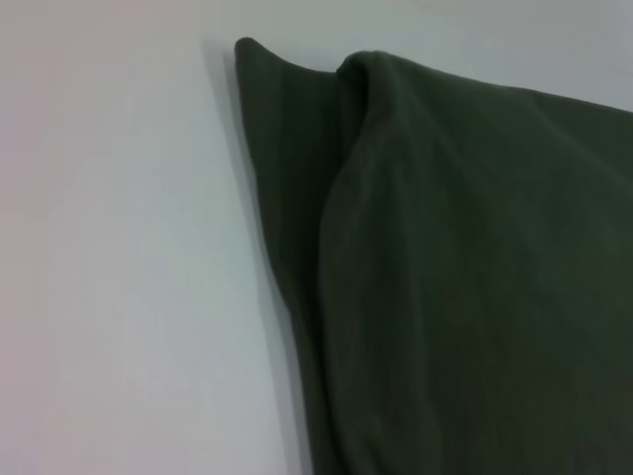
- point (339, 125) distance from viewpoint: 27.3 cm.
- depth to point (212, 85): 26.0 cm.
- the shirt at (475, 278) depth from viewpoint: 25.7 cm.
